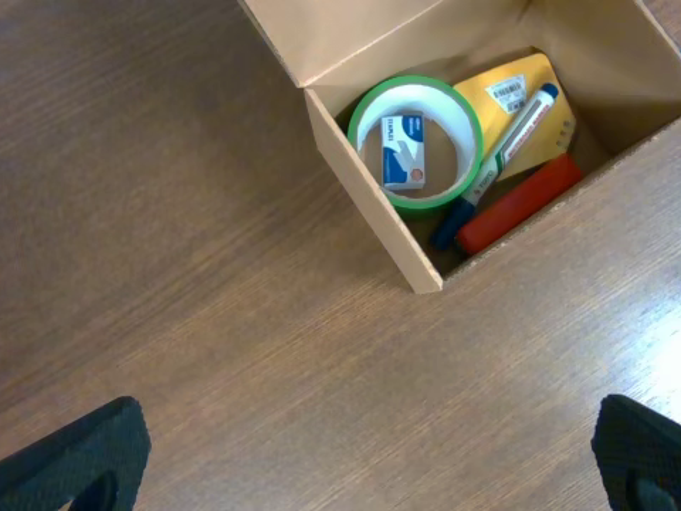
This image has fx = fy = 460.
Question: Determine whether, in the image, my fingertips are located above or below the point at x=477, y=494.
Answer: above

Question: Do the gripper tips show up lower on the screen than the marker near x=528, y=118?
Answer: yes

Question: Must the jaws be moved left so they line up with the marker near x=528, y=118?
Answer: no

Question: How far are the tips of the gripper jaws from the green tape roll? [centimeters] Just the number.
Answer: 26.4

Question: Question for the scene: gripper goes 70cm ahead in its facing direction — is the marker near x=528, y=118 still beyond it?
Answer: no

